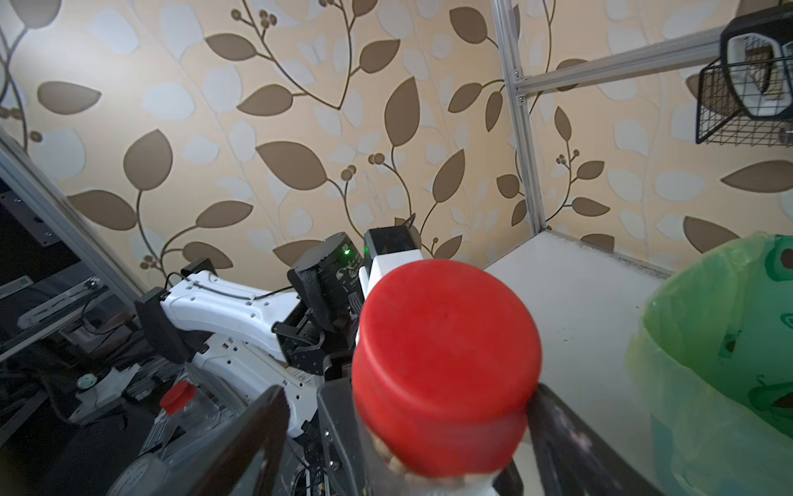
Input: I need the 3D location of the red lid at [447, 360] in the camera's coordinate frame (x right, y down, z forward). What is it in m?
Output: (0.014, 0.033, 0.084)
